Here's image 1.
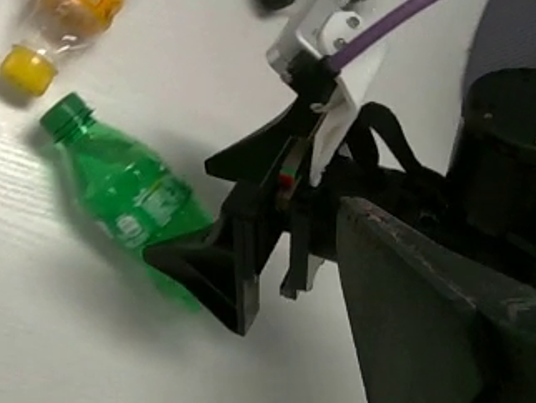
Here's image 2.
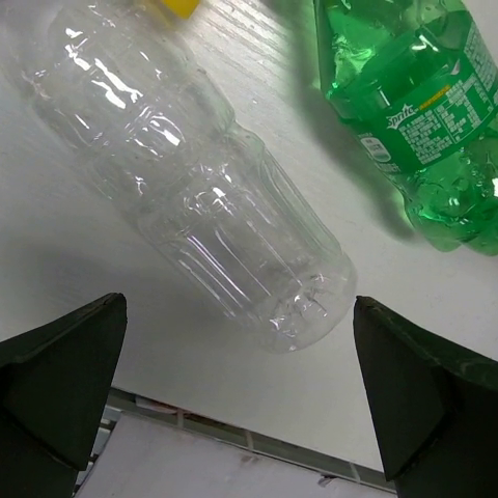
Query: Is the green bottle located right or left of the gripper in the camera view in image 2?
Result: right
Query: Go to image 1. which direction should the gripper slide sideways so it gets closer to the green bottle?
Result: left
